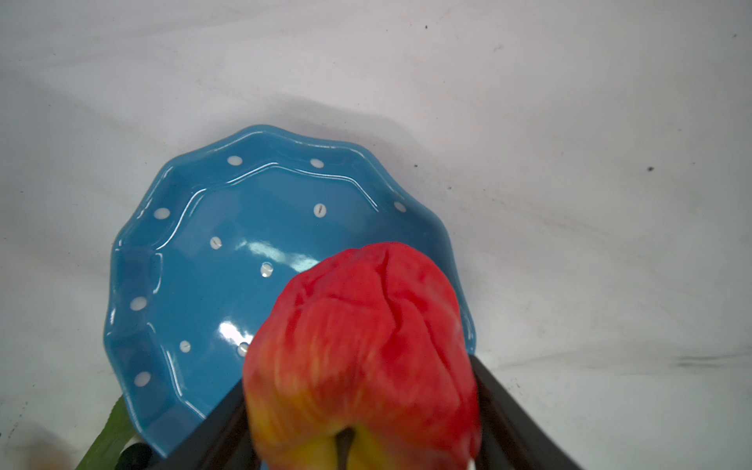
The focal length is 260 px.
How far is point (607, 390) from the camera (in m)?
0.14
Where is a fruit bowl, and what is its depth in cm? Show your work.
Pixel: (270, 199)
Edges: (105, 325), (434, 215)
Span in pixels = sqrt((434 - 105)**2 + (325 - 215)**2) = 347 px
Real span ~ 18.0 cm
Depth = focal length * real span / span in pixels = 260 * 18.0 / 347 = 13.5 cm
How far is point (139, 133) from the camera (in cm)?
15.8
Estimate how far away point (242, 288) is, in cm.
14.7
